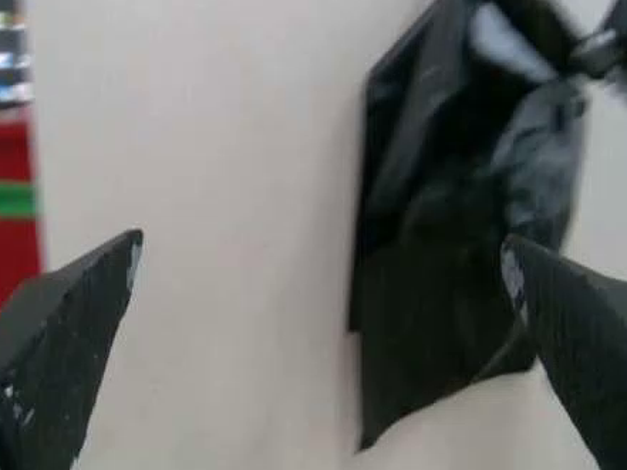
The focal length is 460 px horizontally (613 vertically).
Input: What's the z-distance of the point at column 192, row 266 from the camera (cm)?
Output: The camera is 57.2 centimeters from the point at column 192, row 266.
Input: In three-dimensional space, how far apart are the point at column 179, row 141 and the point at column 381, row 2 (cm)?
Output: roughly 26.8 centimeters
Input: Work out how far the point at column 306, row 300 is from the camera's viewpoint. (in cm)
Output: 61.1 centimeters or so.
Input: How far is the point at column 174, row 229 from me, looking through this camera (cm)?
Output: About 55.9 centimeters from the camera.
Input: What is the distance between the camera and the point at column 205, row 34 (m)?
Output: Looks like 0.519 meters.
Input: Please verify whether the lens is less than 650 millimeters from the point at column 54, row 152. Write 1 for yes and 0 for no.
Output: 1
